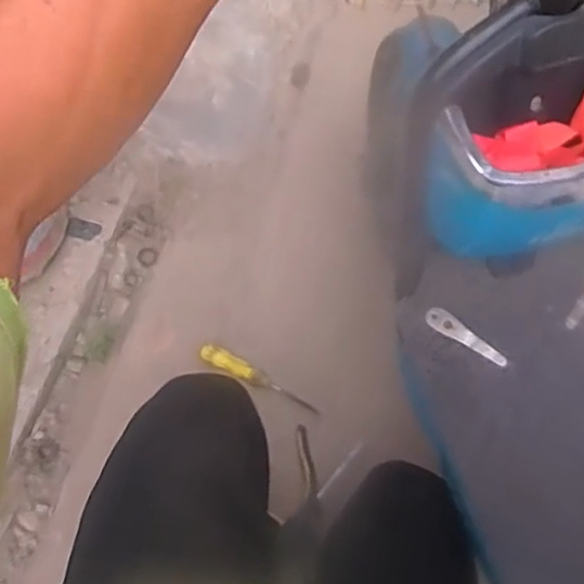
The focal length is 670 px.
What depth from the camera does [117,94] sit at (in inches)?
12.45

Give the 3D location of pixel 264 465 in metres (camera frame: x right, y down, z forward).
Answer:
(-0.028, 0.192, 0.777)

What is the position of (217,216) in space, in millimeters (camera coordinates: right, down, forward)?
(-129, -136, 1193)

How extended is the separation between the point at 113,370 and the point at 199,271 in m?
0.205

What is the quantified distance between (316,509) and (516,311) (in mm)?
407

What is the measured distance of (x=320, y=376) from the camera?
3.475 feet

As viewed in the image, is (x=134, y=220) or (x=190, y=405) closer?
(x=190, y=405)

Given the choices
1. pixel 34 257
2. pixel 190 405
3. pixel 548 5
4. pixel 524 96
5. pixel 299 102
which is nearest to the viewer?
pixel 548 5

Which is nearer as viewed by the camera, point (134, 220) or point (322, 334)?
point (322, 334)

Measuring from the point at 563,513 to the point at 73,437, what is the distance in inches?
28.36

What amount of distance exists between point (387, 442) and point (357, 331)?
17.8cm

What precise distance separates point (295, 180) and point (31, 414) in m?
0.561

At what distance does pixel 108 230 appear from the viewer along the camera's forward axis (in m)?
1.199

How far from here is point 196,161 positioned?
124.8cm

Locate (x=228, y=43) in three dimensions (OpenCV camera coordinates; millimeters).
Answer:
(-132, -521, 1390)

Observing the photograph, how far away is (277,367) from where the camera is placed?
1.067m

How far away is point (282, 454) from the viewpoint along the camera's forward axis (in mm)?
1003

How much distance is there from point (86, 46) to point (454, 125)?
33.5 cm

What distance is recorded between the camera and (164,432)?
2.505 feet

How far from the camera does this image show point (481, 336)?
0.725 meters

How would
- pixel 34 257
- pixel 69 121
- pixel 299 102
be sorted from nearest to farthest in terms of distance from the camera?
pixel 69 121 → pixel 34 257 → pixel 299 102

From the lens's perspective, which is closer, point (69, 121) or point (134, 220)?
point (69, 121)

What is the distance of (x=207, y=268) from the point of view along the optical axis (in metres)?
1.139
